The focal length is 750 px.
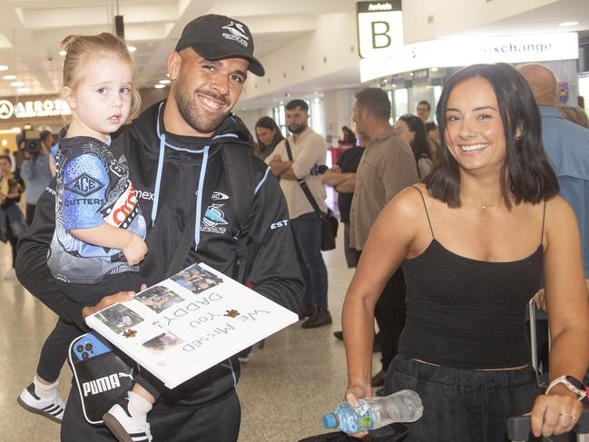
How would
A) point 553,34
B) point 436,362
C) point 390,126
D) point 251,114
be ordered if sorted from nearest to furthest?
point 436,362, point 390,126, point 553,34, point 251,114

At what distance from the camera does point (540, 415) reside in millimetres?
1780

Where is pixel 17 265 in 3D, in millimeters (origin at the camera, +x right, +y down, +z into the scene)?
(-812, 131, 2203)

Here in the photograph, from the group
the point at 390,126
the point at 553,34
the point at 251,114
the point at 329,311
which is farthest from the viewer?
the point at 251,114

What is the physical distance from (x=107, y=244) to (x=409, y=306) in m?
0.89

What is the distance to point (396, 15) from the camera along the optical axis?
40.2ft

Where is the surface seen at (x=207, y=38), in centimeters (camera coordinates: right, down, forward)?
(-25, -52, 213)

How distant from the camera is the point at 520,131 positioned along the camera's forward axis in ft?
7.16

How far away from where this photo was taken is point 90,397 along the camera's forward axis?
6.81 feet

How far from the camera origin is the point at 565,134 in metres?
3.63

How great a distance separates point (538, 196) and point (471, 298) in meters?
0.37

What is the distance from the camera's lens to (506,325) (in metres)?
2.11

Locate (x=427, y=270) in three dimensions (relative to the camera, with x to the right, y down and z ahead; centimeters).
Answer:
(38, 14, 213)

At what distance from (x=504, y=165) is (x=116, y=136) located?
3.77 ft

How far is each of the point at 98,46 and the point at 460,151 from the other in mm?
1078

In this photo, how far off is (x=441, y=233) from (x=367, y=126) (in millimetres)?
3355

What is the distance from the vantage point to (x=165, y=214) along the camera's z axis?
6.98ft

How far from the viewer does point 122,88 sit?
2.21 m

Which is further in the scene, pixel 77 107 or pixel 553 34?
pixel 553 34

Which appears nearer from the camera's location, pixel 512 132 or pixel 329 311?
pixel 512 132

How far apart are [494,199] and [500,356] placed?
46 cm

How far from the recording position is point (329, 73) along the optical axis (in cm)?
2062

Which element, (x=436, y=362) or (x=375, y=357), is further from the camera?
(x=375, y=357)
